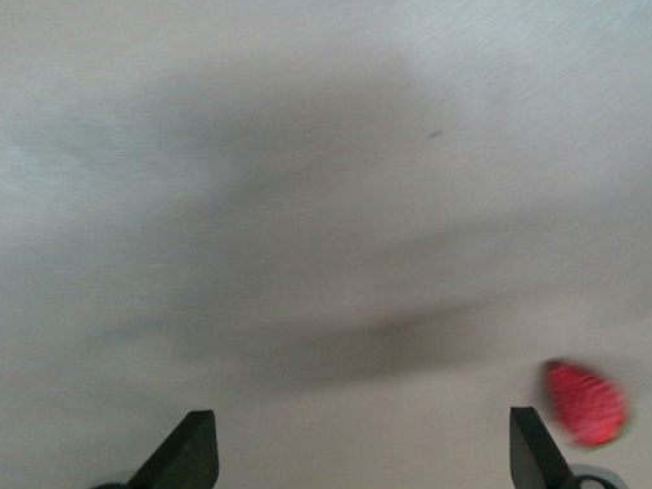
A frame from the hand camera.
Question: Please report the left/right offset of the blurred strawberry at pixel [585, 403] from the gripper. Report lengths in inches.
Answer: right 4

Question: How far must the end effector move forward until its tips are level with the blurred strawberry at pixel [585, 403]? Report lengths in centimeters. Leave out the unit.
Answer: 4

